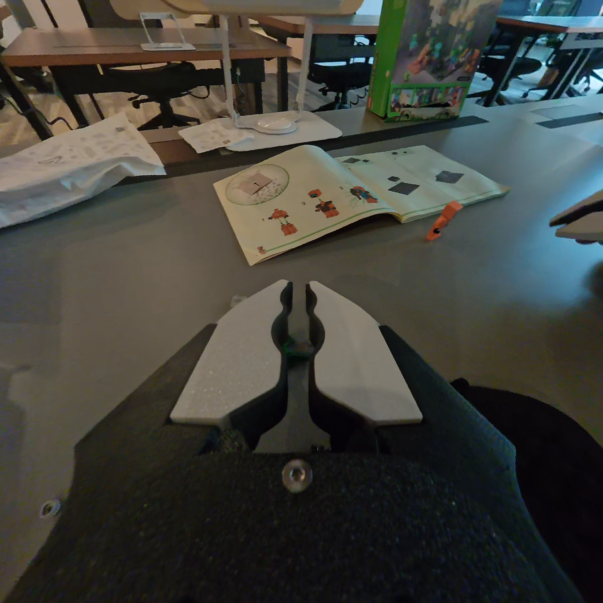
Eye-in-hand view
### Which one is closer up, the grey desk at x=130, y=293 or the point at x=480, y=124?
the grey desk at x=130, y=293

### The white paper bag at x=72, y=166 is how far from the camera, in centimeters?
27.1 centimeters

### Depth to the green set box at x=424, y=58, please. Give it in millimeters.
481 millimeters

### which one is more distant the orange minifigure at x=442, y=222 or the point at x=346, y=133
the point at x=346, y=133

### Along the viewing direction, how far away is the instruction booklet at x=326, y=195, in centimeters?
29.7 centimeters

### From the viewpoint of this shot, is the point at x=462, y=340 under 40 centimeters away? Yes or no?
yes

